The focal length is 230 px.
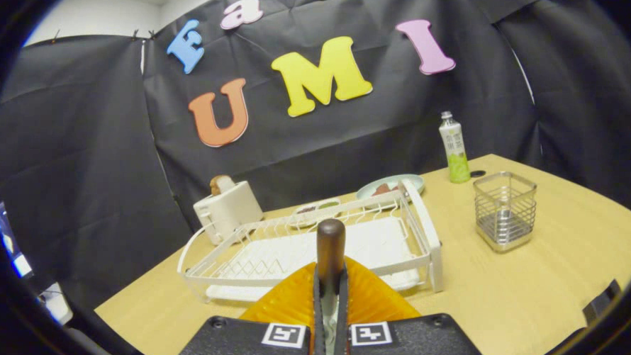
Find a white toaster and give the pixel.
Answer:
(227, 208)

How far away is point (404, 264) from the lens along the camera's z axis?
0.216 metres

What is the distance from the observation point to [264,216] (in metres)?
0.826

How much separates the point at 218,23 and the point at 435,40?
1046mm

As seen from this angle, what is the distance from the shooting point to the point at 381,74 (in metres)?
0.782

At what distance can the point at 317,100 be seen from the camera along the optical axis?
863 mm

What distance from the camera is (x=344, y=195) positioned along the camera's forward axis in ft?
2.777

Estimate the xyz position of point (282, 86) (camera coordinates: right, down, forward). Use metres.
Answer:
(-0.142, -0.428, 0.871)

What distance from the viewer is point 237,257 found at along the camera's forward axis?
0.476 meters

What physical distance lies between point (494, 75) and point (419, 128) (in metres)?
0.467

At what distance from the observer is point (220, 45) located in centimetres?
85.7

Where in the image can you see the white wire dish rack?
[430, 238]

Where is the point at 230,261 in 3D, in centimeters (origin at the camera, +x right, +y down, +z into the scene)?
(-19.4, 21.7, 46.0)

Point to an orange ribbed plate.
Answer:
(370, 299)

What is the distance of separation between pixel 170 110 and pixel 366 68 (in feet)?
3.263

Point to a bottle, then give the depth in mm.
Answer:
(454, 148), 513 mm

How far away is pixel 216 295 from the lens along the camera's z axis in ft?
1.014

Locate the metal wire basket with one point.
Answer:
(505,210)

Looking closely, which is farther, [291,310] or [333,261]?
[333,261]

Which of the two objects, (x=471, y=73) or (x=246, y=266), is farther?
(x=471, y=73)

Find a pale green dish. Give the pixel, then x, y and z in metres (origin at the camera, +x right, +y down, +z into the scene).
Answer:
(391, 184), at (0.249, 0.028, 0.723)

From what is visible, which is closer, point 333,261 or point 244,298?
point 333,261

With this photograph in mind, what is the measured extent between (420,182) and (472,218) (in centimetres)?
30.2
